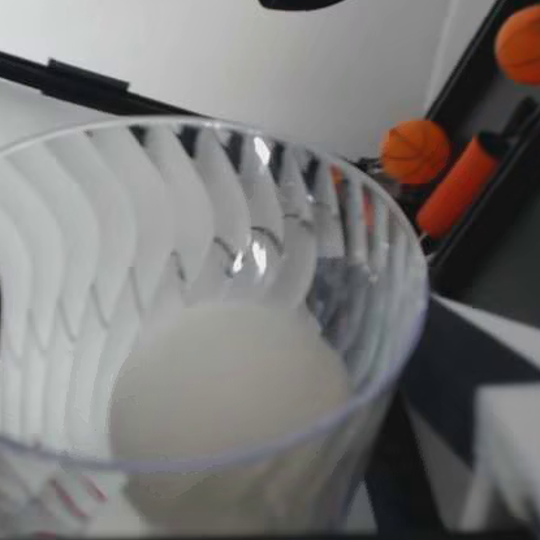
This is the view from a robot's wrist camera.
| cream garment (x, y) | not in view |
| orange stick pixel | (x=458, y=182) |
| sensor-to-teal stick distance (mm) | not in the image |
